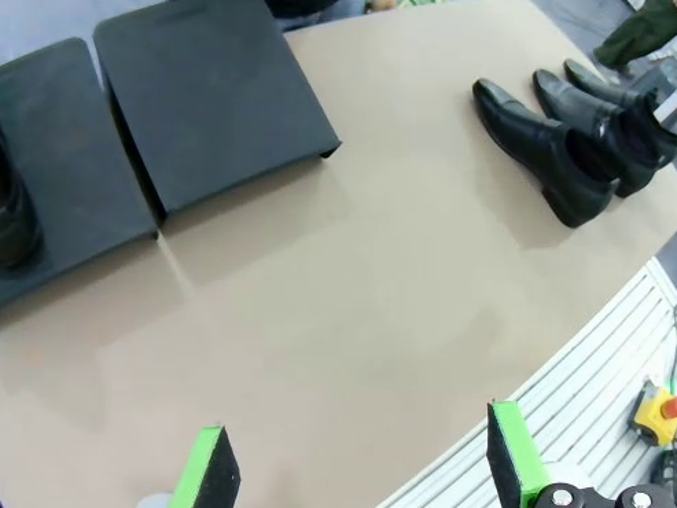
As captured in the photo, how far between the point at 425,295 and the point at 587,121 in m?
0.437

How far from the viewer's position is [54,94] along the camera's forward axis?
44.6cm

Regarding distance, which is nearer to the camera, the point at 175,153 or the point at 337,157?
the point at 175,153

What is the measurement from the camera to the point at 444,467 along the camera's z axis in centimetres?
63.0

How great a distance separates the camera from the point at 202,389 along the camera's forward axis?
1.535 ft

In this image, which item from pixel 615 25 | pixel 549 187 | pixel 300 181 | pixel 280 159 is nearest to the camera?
pixel 280 159

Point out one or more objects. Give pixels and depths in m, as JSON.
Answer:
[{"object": "yellow emergency-stop button", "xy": [654, 413], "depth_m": 0.683}, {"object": "tabletop", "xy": [365, 295], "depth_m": 0.556}]

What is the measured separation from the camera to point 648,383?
29.97 inches

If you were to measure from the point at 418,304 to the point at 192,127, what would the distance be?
318 millimetres

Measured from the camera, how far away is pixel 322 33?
0.724m

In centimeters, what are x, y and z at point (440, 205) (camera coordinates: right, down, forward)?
(13.1, -6.4, 63.8)

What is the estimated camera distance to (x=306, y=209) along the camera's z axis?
584 millimetres

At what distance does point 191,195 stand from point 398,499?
45.6 centimetres

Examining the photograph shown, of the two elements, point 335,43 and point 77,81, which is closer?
point 77,81

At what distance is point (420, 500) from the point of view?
60.3cm

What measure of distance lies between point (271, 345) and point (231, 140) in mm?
219

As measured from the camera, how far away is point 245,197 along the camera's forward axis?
571mm

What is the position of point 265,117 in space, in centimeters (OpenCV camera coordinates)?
(-8.0, -15.1, 53.5)
